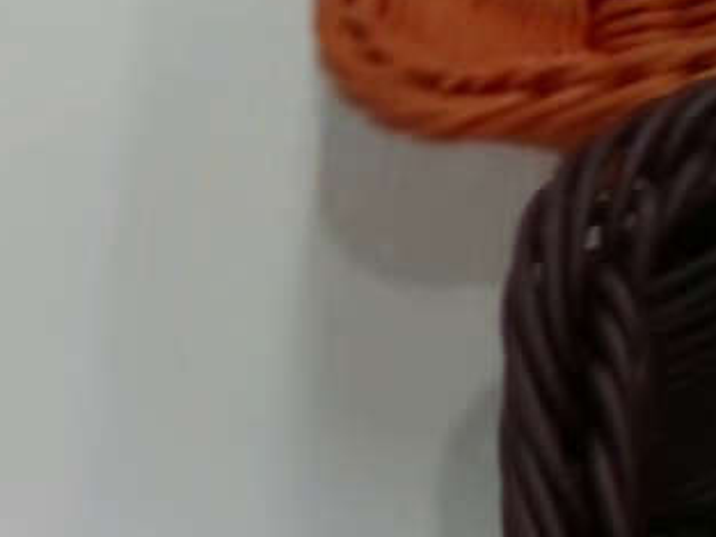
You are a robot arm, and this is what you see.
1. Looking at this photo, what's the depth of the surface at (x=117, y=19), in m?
roughly 0.461 metres
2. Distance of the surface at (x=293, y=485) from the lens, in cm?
roughly 37.4 centimetres
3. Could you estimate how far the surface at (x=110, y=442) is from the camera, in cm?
roughly 40.0 centimetres
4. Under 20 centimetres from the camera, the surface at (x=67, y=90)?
no
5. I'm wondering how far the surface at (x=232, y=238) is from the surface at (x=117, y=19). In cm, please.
roughly 9.9 centimetres
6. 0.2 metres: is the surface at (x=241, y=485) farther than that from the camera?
yes
